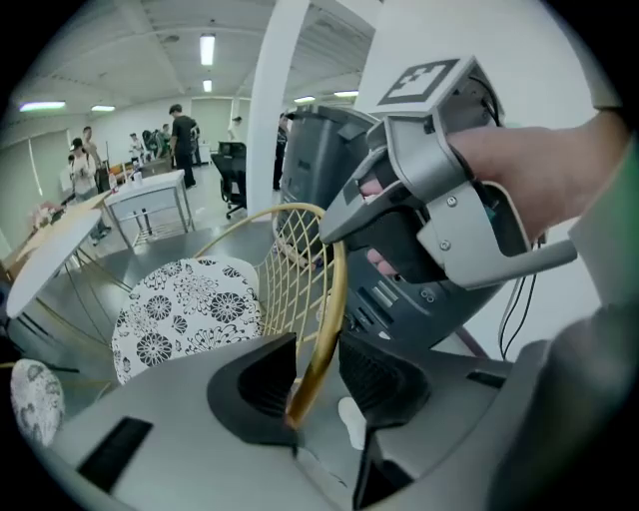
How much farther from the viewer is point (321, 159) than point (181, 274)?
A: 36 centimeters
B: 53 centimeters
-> A
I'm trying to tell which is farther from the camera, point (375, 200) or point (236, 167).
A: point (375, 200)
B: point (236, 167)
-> B
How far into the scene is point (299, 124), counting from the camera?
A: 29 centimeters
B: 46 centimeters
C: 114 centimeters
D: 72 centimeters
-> D
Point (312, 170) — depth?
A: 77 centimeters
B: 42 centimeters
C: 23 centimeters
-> A
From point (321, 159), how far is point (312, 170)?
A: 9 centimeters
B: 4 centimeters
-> A
